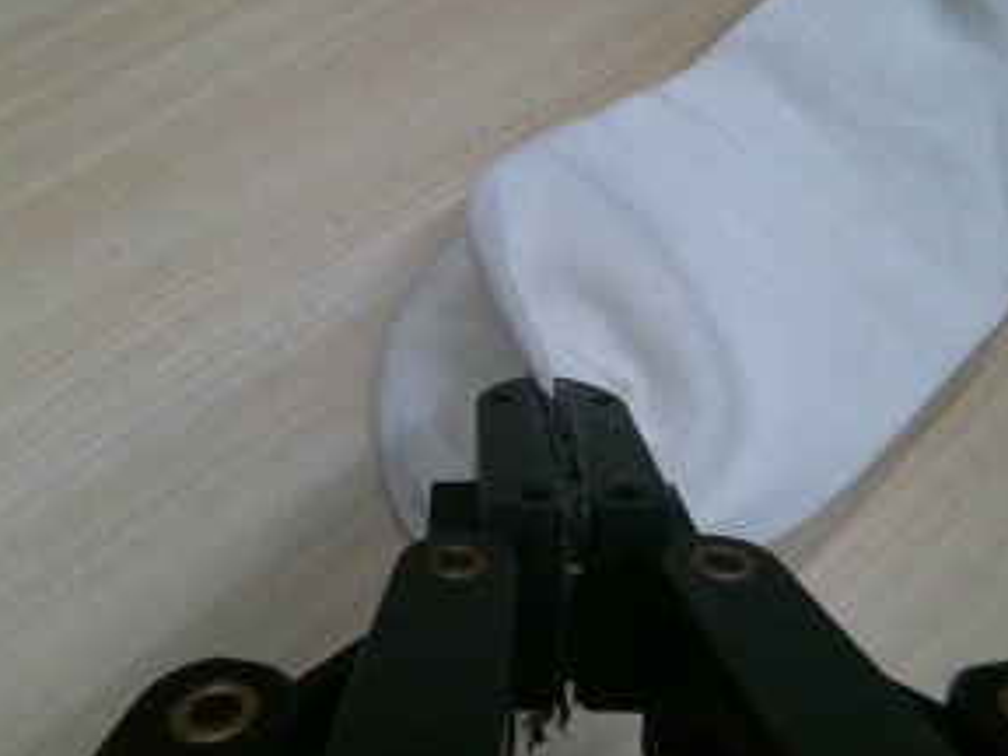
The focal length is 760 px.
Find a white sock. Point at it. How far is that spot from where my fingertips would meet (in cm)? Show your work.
Where the fingertips would meet: pixel (544, 456), depth ≈ 11.4 cm
White sock: pixel (750, 253), depth ≈ 13.9 cm
Ahead = object depth - fingertip depth = 13.9 - 11.4 = 2.5 cm
Right of the fingertips ≈ 4.0 cm
Down from the fingertips ≈ -3.5 cm
Distance = √(ahead² + right² + down²) = √(2.5² + 4.0² + (-3.5)²) = 5.9 cm
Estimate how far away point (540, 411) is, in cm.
9.4
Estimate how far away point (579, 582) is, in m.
0.08
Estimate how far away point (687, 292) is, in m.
0.13
